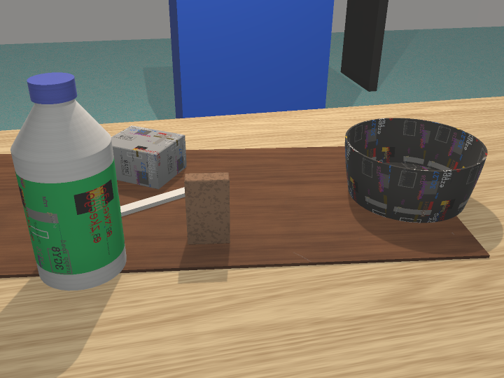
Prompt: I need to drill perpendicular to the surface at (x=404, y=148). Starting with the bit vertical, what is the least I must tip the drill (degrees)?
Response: 81

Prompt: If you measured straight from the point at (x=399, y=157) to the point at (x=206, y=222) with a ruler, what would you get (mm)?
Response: 256

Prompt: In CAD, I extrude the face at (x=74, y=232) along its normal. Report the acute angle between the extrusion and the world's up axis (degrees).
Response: 90

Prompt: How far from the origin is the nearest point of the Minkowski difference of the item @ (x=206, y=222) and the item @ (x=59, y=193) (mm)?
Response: 52

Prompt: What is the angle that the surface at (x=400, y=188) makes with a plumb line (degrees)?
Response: 8

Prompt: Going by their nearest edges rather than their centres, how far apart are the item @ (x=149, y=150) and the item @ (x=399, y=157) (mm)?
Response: 172

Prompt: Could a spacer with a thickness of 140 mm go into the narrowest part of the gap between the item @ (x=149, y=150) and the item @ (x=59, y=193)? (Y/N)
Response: N

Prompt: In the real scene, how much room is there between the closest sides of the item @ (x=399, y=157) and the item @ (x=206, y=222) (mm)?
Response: 129

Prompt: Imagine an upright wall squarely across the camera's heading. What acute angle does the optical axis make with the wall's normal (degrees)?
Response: 28

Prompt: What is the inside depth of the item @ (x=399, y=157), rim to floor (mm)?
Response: 50

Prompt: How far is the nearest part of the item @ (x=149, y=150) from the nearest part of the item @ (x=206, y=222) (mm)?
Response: 94

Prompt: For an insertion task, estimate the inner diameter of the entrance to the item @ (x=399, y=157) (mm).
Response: 130

